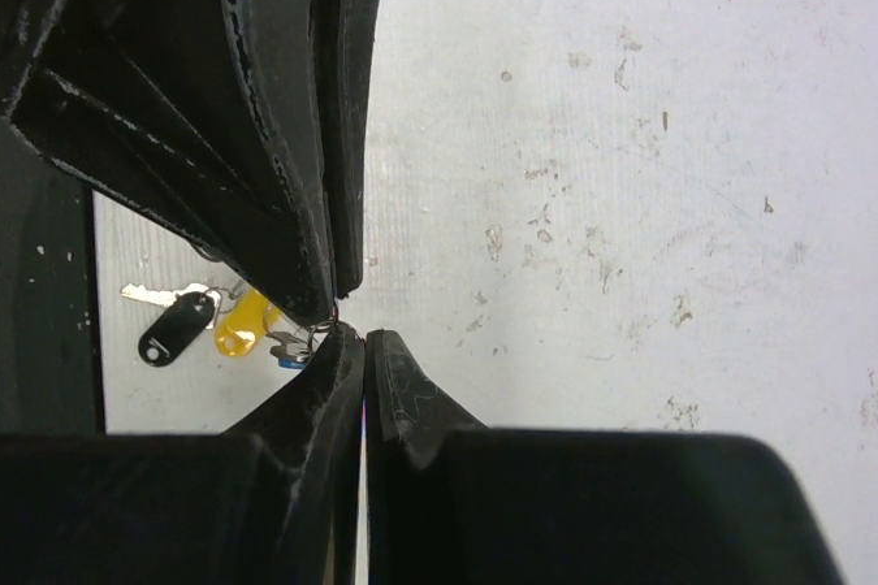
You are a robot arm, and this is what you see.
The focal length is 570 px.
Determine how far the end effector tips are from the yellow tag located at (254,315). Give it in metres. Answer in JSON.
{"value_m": 0.175}
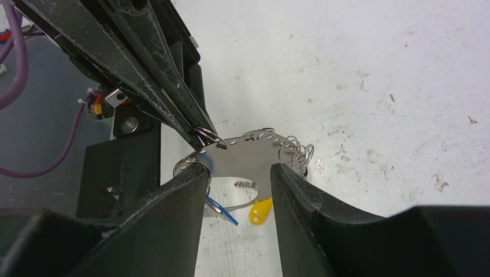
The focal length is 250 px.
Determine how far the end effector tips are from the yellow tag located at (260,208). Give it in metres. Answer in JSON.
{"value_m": 0.182}
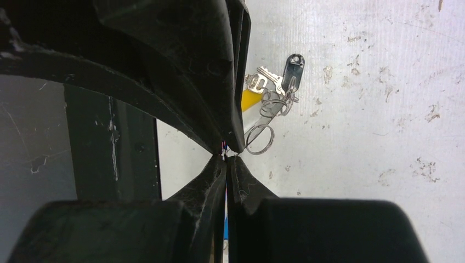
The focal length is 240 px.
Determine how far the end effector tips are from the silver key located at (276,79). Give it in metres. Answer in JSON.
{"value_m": 0.183}
